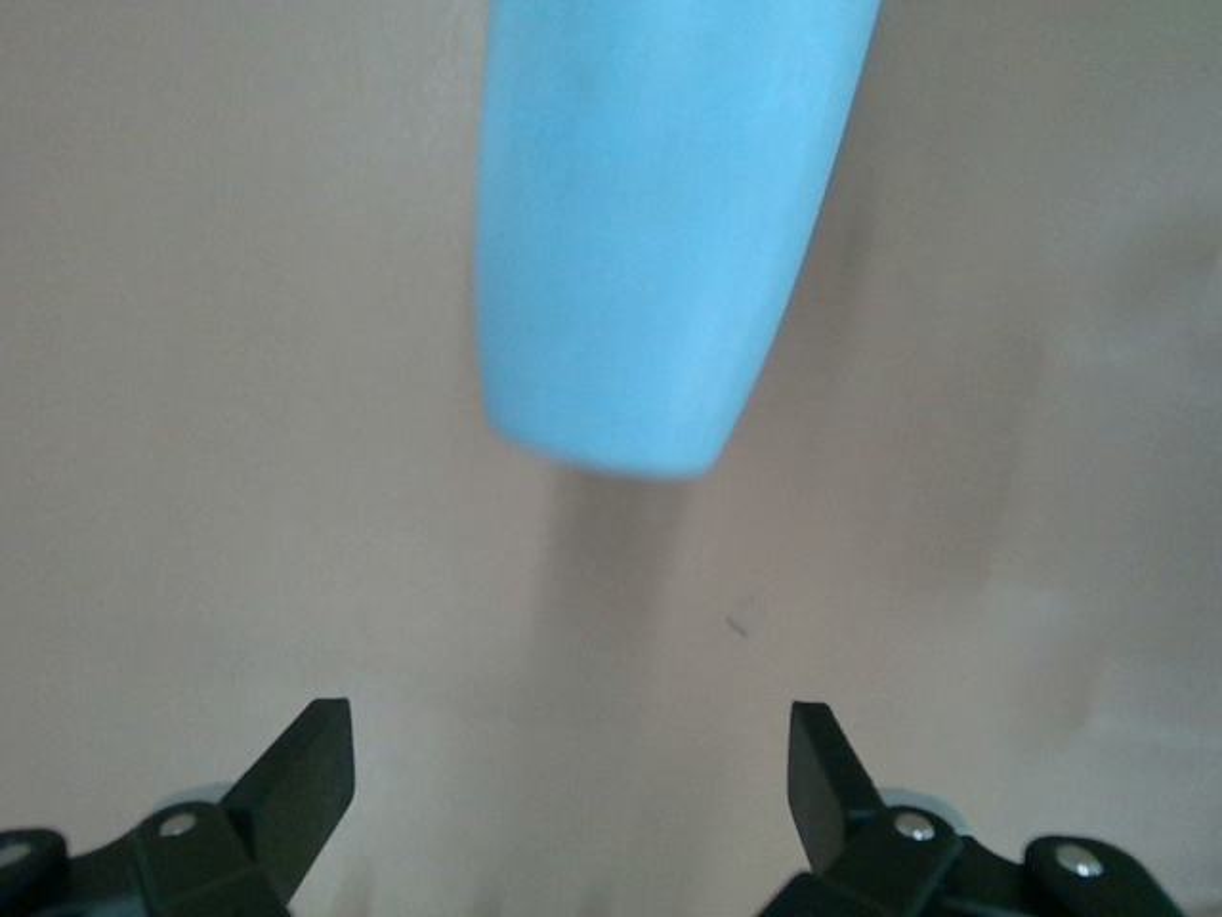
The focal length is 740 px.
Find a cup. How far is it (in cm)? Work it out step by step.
Position in the image: (659, 230)
Edges: (477, 215), (808, 241)
Apparent size = sqrt((808 - 477)^2 + (241 - 215)^2) = 332 px
True size: about 9.1 cm
Depth = focal length * true size / apparent size = 740 * 9.1 / 332 = 20.3 cm
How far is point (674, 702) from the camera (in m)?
0.495
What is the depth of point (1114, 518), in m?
0.528
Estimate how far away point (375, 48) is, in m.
0.420
